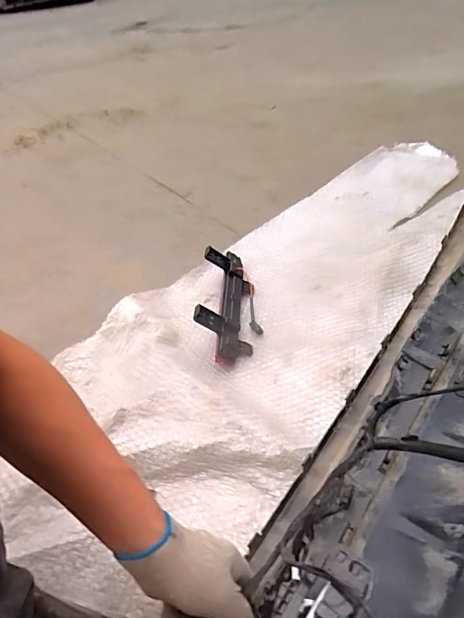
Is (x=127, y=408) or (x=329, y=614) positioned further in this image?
(x=127, y=408)

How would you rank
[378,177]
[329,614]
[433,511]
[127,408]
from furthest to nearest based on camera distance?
[378,177], [127,408], [433,511], [329,614]

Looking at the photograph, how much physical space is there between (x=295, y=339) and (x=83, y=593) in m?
0.46

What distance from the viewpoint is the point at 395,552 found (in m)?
0.45

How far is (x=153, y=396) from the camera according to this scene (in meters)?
0.61

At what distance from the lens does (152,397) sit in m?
0.60

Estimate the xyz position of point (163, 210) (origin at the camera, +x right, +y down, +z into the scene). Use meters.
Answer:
(-0.182, -0.263, 1.089)

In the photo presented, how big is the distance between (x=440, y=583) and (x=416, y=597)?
0.03 m

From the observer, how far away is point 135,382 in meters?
0.64

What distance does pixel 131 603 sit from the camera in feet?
1.46

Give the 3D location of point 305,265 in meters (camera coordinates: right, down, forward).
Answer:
(0.156, -0.093, 0.870)

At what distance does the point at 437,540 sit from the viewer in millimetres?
443

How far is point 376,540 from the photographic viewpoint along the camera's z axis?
0.47 metres

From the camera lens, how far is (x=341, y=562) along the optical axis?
1.138 ft

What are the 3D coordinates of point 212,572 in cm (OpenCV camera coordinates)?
(-1.7, 22.9, 35.4)

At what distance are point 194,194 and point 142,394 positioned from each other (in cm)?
72.2

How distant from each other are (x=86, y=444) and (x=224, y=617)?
0.632 ft

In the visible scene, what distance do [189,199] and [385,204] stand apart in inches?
20.62

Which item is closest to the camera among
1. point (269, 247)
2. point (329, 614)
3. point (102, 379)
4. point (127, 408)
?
point (329, 614)

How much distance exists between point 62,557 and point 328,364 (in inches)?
17.49

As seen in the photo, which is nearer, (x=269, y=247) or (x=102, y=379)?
(x=102, y=379)

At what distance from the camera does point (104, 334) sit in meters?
0.73

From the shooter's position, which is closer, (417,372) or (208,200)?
(417,372)
